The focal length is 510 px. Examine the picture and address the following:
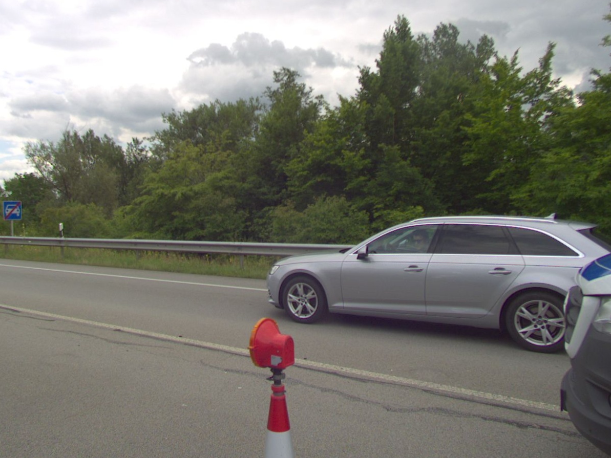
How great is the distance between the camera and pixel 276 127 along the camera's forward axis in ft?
67.2

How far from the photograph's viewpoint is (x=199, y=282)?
1134 cm

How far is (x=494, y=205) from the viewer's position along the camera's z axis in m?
18.5

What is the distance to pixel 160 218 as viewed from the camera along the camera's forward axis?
2099 centimetres

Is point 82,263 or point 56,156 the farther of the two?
point 56,156

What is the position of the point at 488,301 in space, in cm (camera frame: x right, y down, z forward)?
(198, 77, 593)

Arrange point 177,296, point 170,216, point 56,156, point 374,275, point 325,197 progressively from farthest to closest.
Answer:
point 56,156 > point 170,216 > point 325,197 > point 177,296 > point 374,275

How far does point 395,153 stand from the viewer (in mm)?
16732

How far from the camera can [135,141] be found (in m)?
75.1

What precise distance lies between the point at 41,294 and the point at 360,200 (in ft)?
37.1

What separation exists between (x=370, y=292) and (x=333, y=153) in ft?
36.6

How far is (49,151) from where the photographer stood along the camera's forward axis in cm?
4568

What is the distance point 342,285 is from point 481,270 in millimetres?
1671

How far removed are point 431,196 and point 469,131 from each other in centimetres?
249

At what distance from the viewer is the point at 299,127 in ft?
70.3

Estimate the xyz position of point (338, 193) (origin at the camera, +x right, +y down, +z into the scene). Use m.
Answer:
(1.20, -1.28, 19.09)

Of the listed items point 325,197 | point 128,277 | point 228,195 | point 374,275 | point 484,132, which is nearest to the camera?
point 374,275

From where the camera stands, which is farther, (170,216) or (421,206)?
(170,216)

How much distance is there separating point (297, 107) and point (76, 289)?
12.6m

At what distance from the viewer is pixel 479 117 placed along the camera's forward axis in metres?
19.6

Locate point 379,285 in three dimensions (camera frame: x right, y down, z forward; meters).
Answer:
(0.90, 0.67, 6.51)

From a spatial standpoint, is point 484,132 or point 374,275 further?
point 484,132

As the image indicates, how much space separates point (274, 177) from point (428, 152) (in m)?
6.69
